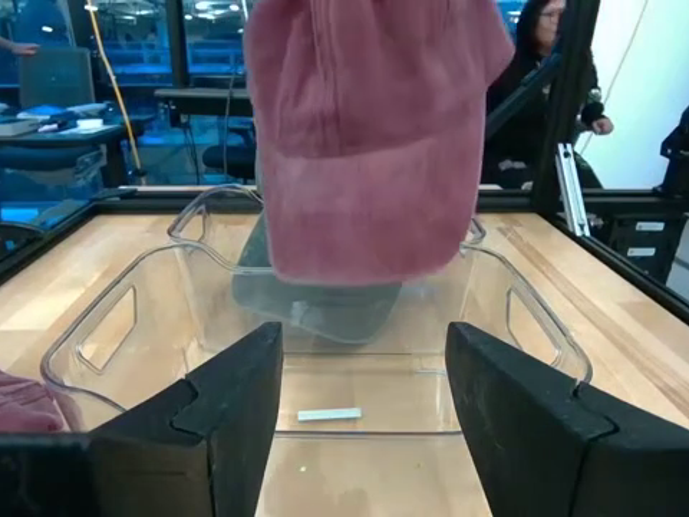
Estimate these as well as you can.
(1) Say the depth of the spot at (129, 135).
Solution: 2.15 meters.
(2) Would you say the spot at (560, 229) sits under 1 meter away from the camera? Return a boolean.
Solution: True
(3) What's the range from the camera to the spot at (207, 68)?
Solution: 1.36 meters.
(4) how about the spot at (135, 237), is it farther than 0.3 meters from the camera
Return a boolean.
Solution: True
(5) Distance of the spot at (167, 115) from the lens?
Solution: 1.36 meters.
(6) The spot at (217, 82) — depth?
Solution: 1.30 meters.
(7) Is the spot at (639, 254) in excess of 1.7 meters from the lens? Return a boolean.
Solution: False
